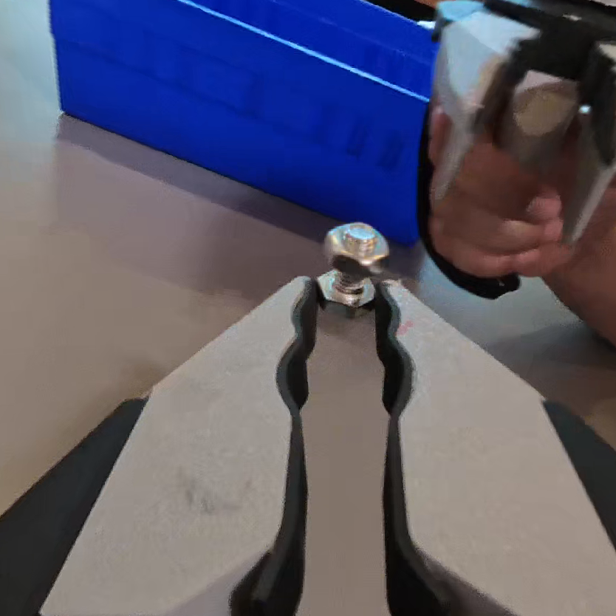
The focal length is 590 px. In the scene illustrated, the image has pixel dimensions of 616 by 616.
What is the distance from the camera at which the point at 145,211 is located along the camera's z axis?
368mm

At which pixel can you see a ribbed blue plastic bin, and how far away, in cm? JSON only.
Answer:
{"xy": [238, 84], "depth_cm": 38.3}

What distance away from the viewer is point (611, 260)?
1.203 feet

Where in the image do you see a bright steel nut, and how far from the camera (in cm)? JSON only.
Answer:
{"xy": [348, 296], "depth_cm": 14.1}

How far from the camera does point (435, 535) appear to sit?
71 millimetres

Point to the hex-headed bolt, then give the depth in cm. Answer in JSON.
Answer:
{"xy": [355, 245], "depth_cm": 13.5}

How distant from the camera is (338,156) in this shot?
396 mm

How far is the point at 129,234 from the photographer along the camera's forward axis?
13.63 inches

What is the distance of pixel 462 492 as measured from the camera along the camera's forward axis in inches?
3.01

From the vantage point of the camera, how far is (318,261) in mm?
380
